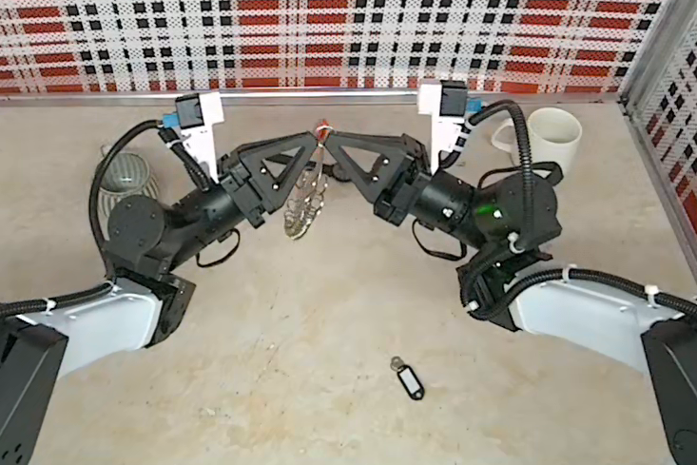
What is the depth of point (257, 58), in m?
1.26
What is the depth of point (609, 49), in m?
1.22
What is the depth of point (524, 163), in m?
0.58
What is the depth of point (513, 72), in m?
1.27
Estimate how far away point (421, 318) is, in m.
0.97
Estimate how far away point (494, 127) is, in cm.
112.3
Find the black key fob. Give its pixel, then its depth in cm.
(405, 374), 90.9 cm
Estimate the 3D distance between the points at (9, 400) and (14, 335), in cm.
6.2
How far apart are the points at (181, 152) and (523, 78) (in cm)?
80.1
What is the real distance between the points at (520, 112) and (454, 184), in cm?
13.1
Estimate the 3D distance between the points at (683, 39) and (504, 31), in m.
0.28
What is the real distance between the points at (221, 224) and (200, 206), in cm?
2.9
